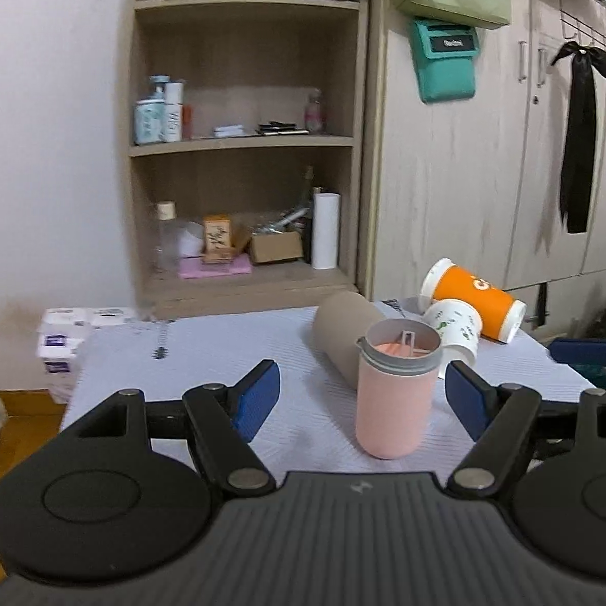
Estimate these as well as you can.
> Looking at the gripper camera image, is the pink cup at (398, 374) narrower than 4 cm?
No
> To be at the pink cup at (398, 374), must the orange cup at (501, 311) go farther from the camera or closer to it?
closer
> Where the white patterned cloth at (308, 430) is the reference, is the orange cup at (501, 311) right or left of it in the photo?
right
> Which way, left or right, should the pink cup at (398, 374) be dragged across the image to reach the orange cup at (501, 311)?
right
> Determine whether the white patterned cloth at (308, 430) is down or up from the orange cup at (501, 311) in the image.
down
